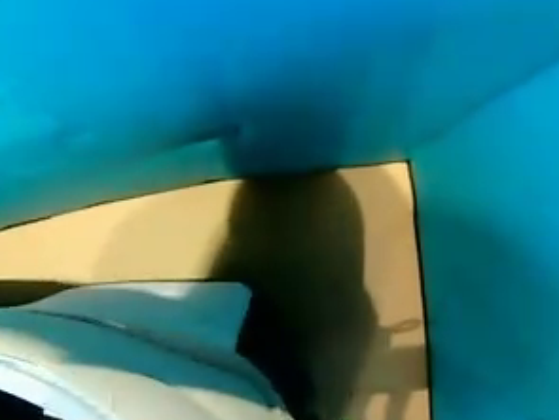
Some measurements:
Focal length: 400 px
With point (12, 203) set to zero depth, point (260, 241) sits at 3 centimeters.
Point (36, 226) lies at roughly 14 centimeters from the camera.
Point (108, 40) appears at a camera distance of 5 centimeters.
